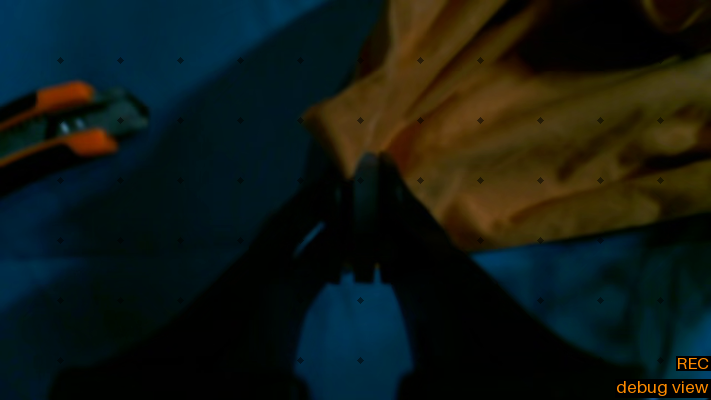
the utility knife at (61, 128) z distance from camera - 127 millimeters.
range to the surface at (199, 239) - 147 millimeters.
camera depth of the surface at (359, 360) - 159 millimeters.
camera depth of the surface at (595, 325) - 171 millimeters.
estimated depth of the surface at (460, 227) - 149 millimeters.
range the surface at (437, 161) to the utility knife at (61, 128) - 165 millimeters.
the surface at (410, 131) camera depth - 144 millimeters.
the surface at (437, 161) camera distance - 142 millimeters.
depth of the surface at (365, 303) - 157 millimeters.
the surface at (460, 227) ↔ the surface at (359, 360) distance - 87 millimeters.
